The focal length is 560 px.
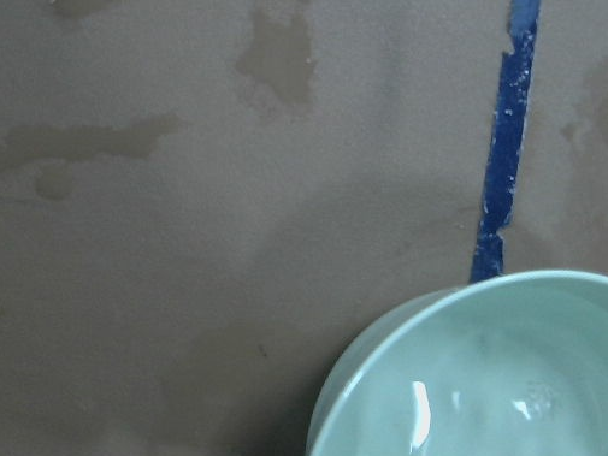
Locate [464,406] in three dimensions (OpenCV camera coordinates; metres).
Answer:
(0.047, 0.053, 0.169)

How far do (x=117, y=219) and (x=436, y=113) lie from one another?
0.099 m

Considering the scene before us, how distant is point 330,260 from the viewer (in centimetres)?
16.7

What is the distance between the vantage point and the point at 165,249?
0.158m

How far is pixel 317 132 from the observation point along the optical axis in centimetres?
16.5

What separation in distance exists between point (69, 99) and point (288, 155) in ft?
0.206

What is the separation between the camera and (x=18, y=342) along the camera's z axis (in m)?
0.153

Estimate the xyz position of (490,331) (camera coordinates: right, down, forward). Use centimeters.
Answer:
(5.5, 3.0, 16.7)

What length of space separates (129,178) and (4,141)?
34mm

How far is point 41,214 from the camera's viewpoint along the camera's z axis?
0.152 metres

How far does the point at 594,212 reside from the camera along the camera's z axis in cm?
18.2

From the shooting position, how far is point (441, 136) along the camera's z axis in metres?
0.172

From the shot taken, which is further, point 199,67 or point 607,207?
point 607,207

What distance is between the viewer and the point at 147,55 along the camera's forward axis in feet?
0.507

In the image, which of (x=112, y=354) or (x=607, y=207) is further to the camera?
(x=607, y=207)

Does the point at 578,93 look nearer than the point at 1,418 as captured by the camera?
No

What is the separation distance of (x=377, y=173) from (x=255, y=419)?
0.267ft

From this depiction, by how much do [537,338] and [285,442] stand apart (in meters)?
0.080

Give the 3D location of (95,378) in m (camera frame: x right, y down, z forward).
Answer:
(-0.059, 0.042, 0.157)

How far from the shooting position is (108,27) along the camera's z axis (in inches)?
5.99

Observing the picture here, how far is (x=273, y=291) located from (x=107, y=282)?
1.86 inches
